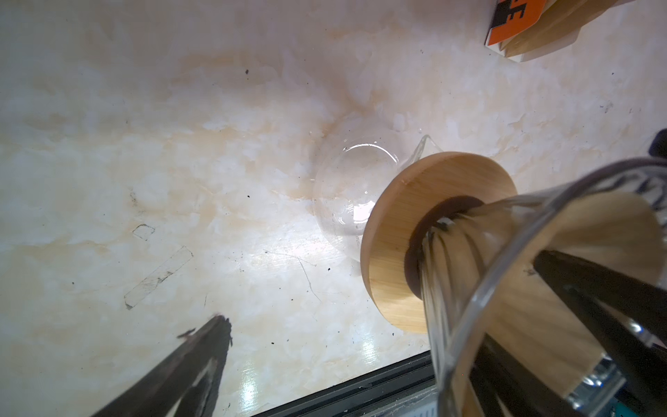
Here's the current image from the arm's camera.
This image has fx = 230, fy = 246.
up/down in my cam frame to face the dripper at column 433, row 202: Should be up.
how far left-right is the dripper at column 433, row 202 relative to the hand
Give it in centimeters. Something like 4.9 cm to the right.
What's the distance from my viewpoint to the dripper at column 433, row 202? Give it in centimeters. It's 11.7 cm away.
